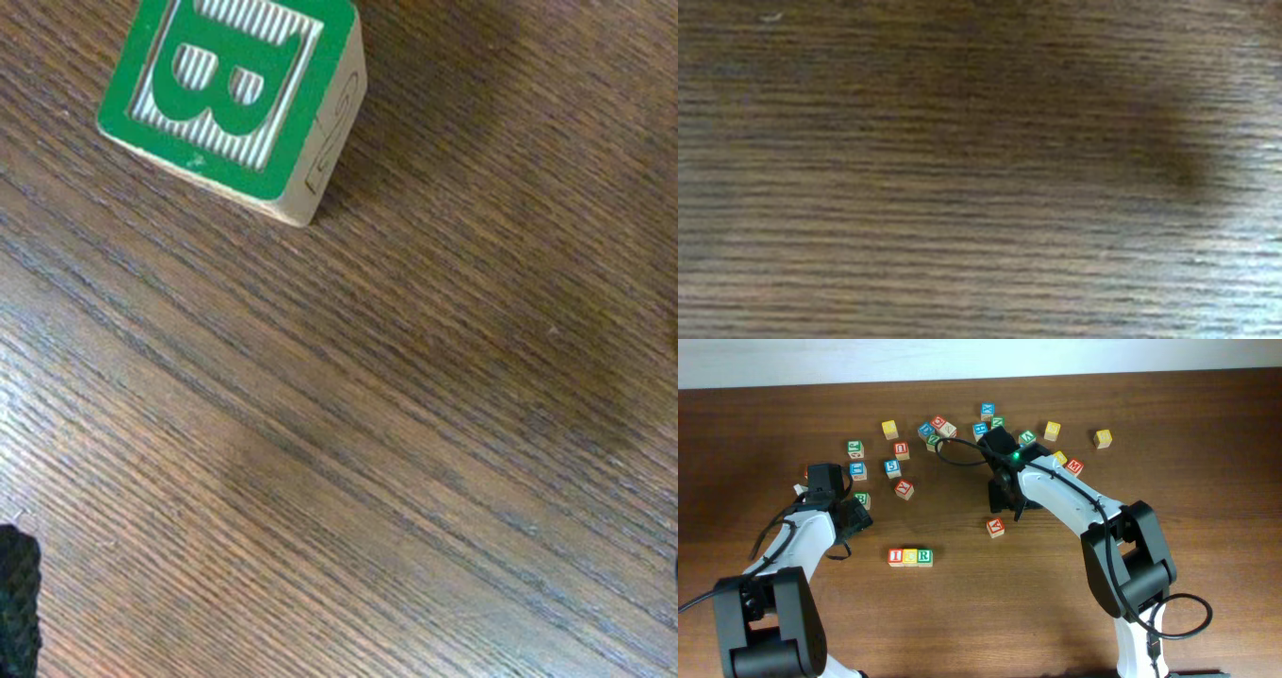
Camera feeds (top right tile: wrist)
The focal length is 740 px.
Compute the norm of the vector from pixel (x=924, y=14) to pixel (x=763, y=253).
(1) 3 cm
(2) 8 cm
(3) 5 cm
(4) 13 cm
3

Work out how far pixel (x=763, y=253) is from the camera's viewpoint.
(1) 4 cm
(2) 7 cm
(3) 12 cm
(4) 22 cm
3

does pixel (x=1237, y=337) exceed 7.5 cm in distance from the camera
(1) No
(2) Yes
2

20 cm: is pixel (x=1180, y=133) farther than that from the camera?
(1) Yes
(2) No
2

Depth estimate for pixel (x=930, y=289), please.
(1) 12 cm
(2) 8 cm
1

